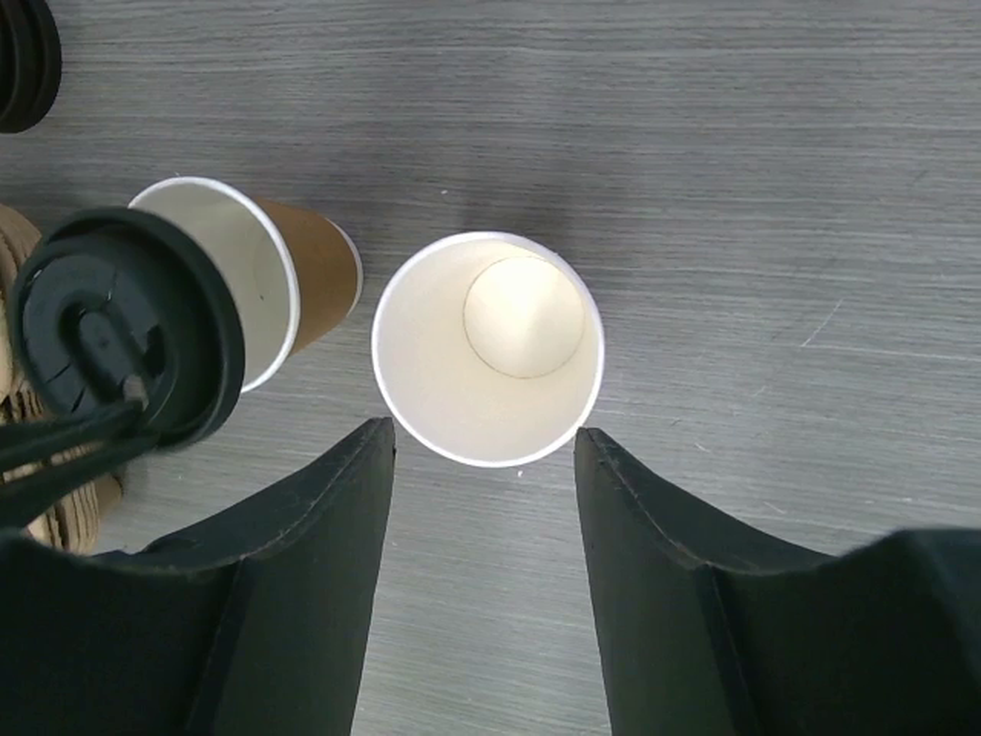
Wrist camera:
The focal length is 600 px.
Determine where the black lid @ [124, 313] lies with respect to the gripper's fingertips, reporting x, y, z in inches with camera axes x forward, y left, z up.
(1.6, 4.5, 1.4)
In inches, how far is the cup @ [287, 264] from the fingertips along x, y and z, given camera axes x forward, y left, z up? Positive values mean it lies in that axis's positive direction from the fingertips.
(3.3, 3.0, 2.3)
